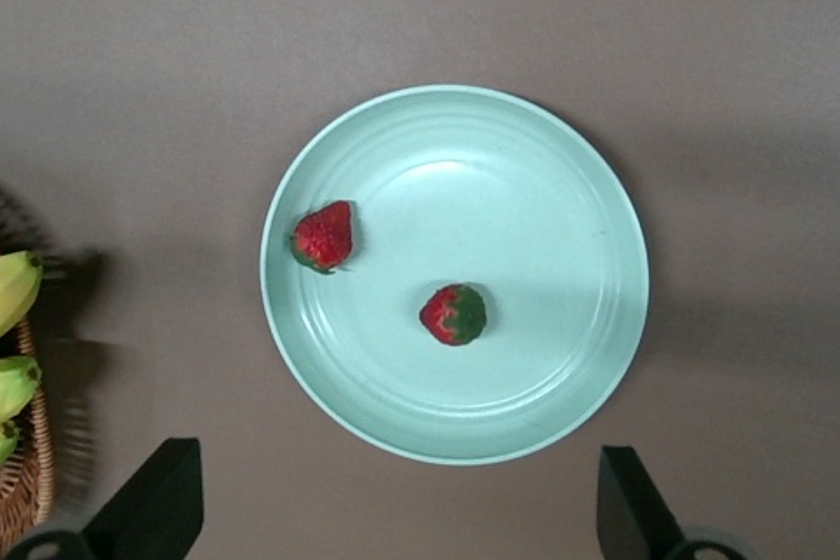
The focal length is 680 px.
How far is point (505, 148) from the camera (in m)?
0.343
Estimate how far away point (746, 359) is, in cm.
34.7
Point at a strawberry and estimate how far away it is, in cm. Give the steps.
Location: (451, 315)
Opposite edges: (434, 293), (477, 336)
Span in pixels = √((477 − 434)² + (336 − 293)²) = 61 px
Real span ≈ 3.1 cm
Distance = focal length × real span ÷ span in pixels = 680 × 3.1 ÷ 61 = 34.6 cm
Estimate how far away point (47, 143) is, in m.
0.393
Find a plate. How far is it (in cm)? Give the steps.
Location: (470, 186)
Opposite edges: (261, 274), (647, 274)
Span in pixels = 647 − 261 = 386 px
Real span ≈ 19.7 cm
Distance = focal length × real span ÷ span in pixels = 680 × 19.7 ÷ 386 = 34.7 cm
